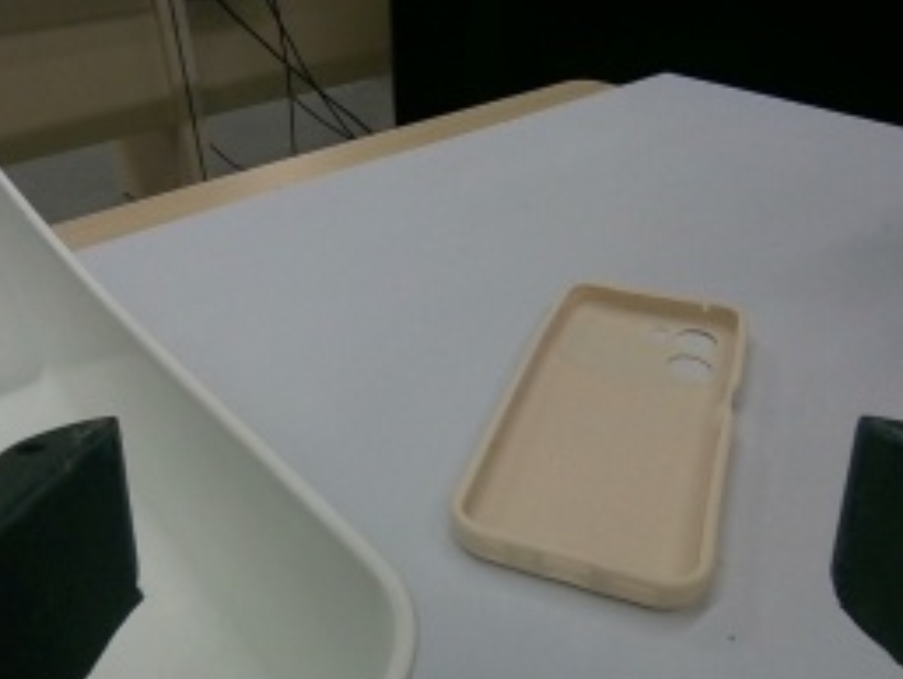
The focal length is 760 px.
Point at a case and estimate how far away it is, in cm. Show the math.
Location: (610, 435)
Opposite edges: (492, 423), (726, 464)
Span in the image = sqrt((726 - 492)^2 + (464 - 423)^2) = 238 px
True span: about 8.5 cm
Depth = focal length * true span / span in the image = 760 * 8.5 / 238 = 27.1 cm
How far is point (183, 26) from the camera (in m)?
1.460
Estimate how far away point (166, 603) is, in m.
0.228
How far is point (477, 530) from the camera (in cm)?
24.2
